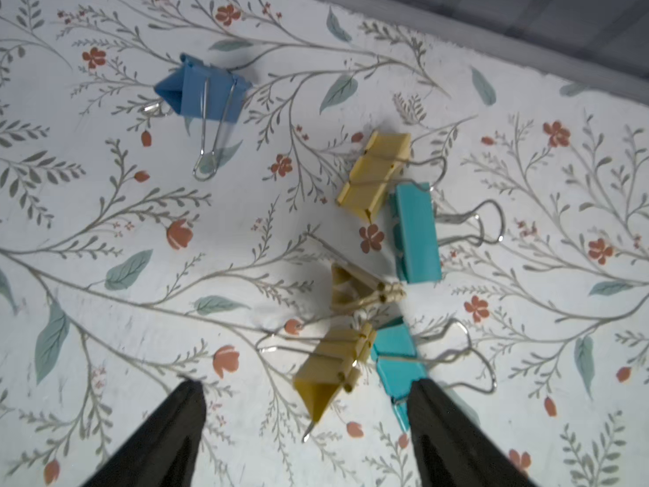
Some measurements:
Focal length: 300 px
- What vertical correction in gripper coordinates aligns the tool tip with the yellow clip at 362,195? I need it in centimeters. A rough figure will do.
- up by 3 cm
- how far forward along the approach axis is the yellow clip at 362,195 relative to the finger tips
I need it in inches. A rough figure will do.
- 4 in
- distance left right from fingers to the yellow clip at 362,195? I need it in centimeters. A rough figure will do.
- right by 3 cm
